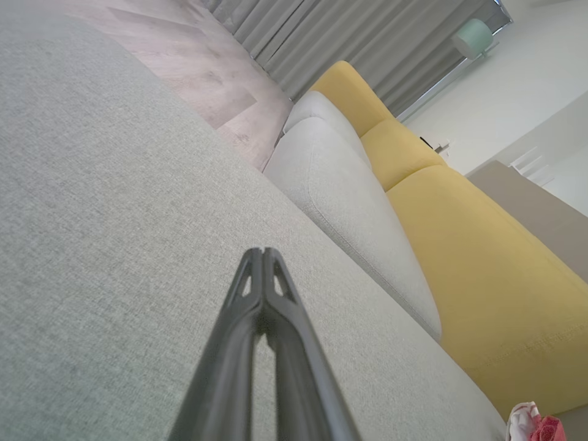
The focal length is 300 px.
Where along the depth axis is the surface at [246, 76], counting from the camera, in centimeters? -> It's 247.6 centimeters away.
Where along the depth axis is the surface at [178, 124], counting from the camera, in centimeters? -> It's 30.7 centimeters away.
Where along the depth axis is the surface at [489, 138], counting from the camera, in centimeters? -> It's 196.9 centimeters away.
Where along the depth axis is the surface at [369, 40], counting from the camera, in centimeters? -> It's 319.7 centimeters away.
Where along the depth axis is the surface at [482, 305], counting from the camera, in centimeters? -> It's 84.8 centimeters away.
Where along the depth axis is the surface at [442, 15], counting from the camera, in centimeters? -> It's 308.5 centimeters away.
